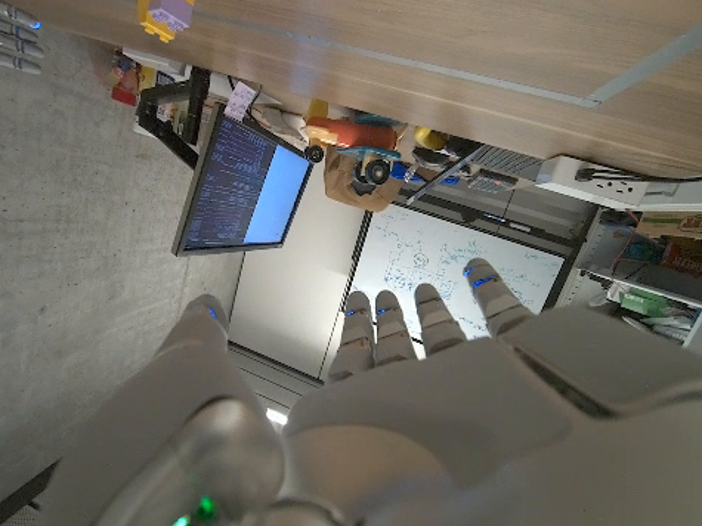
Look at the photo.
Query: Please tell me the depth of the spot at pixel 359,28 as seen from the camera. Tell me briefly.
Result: The depth of the spot at pixel 359,28 is 15.1 inches.
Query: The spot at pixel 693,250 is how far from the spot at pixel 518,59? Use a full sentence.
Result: A straight line from the spot at pixel 518,59 to the spot at pixel 693,250 would be 81.7 inches long.
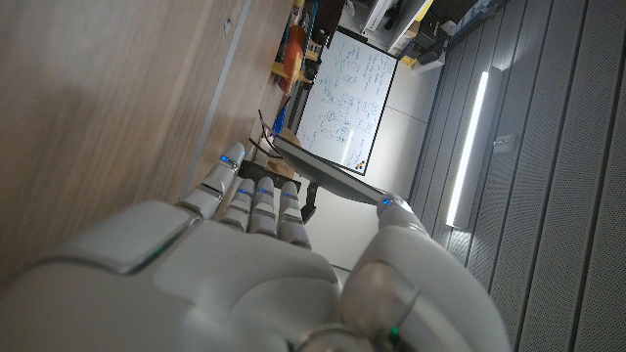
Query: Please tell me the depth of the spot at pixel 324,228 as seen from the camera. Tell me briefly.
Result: The depth of the spot at pixel 324,228 is 91.8 inches.
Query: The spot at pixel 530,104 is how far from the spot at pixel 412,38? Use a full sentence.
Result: A straight line from the spot at pixel 412,38 to the spot at pixel 530,104 would be 46.1 inches long.
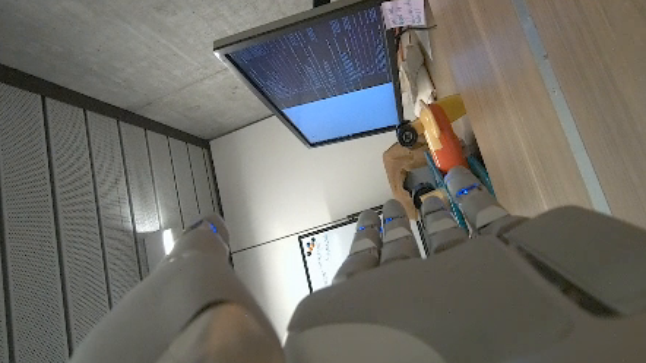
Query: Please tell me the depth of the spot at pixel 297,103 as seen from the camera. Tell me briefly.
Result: The depth of the spot at pixel 297,103 is 36.4 inches.
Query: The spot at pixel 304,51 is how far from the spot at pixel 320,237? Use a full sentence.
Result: A straight line from the spot at pixel 320,237 to the spot at pixel 304,51 would be 60.5 inches long.
